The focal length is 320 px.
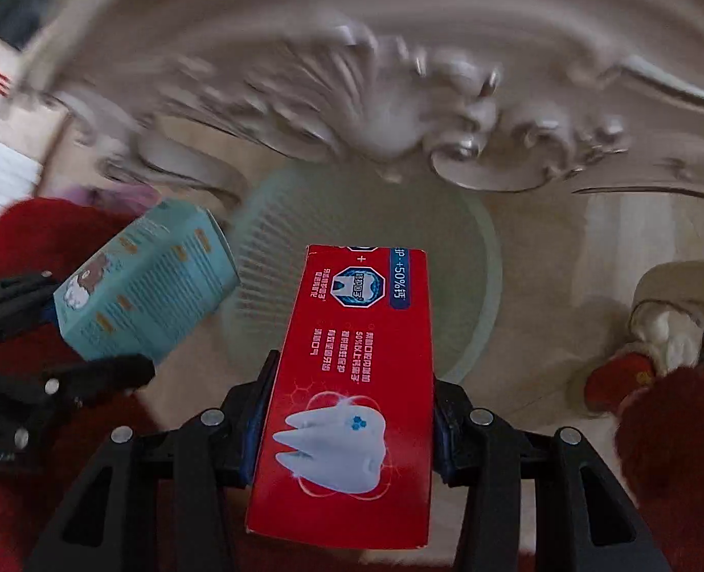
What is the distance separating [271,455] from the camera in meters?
0.07

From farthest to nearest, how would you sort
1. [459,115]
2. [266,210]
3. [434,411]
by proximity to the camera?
[266,210], [459,115], [434,411]

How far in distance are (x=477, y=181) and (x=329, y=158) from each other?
0.09 metres

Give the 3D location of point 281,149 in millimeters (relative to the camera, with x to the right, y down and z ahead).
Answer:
(-49, -95, 200)

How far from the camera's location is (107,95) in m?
0.20

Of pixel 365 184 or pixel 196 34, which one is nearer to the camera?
pixel 196 34

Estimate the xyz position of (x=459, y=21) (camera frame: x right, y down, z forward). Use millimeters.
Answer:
(32, -76, 63)

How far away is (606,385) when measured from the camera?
0.31 metres

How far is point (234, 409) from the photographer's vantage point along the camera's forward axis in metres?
0.08

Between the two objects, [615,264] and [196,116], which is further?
[615,264]

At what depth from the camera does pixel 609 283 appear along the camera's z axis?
0.37 m

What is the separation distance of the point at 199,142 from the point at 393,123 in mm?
752

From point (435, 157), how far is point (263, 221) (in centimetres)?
19.3

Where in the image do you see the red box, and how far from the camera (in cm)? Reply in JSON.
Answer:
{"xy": [351, 378], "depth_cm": 8.1}

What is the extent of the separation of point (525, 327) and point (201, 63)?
463mm

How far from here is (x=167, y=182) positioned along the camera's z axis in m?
0.36

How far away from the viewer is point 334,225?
0.34 meters

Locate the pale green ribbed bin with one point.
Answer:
[475, 301]

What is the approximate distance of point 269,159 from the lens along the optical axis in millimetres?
585
